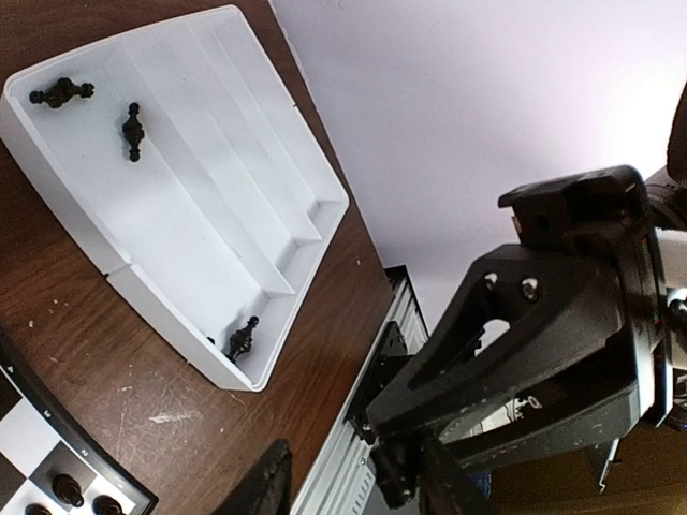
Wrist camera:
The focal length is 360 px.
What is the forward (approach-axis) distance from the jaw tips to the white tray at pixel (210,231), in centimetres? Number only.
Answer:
21.3
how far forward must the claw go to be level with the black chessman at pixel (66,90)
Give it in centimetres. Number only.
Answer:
13.5
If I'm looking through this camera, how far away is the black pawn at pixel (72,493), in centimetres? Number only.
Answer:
12.9
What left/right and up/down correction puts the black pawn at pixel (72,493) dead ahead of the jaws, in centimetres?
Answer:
left: 15.4, down: 7.8
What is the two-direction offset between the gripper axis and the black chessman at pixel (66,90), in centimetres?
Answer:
left: 19.2, up: 12.5
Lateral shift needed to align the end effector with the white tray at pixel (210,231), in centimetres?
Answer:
left: 12.4
